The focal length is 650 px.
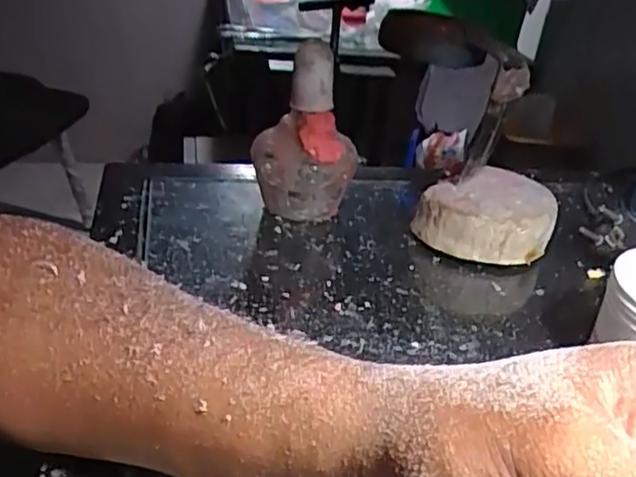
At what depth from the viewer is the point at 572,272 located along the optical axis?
43.6cm

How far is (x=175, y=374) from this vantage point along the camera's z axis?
21.7 cm

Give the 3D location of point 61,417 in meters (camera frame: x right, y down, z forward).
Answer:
(-0.093, 0.065, 0.237)

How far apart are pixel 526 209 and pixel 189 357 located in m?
0.28

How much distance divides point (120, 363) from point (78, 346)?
2.0 cm

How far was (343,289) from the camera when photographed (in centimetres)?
39.3

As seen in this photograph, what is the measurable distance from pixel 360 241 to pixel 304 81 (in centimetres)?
11.1

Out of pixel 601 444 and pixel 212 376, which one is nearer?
pixel 601 444

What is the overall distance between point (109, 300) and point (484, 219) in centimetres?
25.0

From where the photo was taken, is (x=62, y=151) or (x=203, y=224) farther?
(x=62, y=151)

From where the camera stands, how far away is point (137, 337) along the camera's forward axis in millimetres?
229

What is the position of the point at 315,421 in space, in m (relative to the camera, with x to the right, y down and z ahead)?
(-0.001, 0.054, 0.192)

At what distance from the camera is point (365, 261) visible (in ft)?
1.39

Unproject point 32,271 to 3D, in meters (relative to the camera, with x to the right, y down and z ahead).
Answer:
(-0.114, 0.013, 0.260)

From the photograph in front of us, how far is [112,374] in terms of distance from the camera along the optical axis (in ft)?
0.74

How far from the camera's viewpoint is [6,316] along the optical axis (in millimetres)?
247

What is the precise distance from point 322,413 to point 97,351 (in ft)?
0.30

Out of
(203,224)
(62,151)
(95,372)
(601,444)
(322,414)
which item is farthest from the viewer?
(62,151)

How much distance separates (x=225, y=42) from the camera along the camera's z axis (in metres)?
1.14

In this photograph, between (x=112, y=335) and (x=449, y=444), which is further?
(x=112, y=335)

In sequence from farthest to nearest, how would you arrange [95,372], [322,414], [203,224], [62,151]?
[62,151], [203,224], [95,372], [322,414]

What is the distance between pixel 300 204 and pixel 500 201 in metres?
0.13

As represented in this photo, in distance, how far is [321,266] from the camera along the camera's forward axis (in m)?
0.42
